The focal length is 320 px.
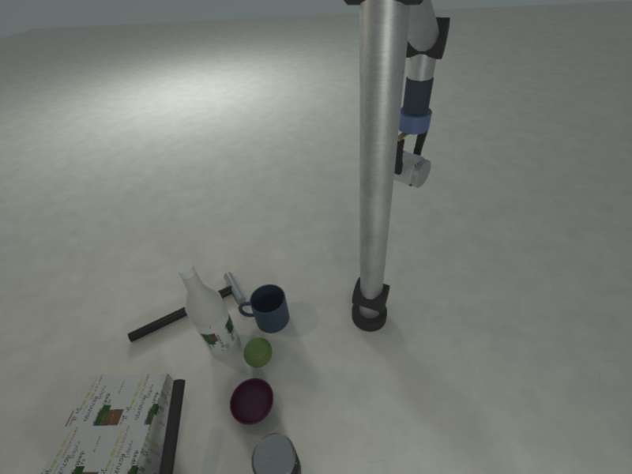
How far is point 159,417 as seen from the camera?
63.5 centimetres

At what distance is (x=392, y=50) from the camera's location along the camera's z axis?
1.117 feet

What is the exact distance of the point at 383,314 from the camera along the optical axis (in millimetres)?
802

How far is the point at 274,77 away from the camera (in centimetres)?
233.2

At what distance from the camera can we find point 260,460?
530mm

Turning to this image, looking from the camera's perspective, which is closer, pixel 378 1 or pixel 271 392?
pixel 378 1

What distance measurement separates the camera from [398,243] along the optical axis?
3.370ft

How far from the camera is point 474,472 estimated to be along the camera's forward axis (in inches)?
23.23

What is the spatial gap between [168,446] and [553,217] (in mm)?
1248

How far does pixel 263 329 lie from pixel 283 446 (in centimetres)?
30.9

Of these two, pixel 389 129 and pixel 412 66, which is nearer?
pixel 389 129

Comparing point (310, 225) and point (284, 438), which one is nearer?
point (284, 438)

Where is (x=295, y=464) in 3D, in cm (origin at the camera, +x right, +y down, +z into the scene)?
(-3.4, 38.2, 53.8)

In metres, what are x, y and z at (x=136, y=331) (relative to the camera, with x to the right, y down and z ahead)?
(-0.461, 0.242, 0.821)

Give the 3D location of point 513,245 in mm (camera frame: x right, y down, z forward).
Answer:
(611, 26, 992)

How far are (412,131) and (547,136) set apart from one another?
45.36 inches

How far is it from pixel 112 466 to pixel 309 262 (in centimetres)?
63.4

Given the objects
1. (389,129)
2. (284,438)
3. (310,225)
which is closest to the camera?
(389,129)

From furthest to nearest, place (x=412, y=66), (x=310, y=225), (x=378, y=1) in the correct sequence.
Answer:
1. (x=310, y=225)
2. (x=412, y=66)
3. (x=378, y=1)

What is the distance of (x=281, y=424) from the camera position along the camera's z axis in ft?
2.187

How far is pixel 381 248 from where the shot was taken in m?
0.600

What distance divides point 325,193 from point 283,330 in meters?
0.600

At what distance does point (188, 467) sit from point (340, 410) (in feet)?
1.033
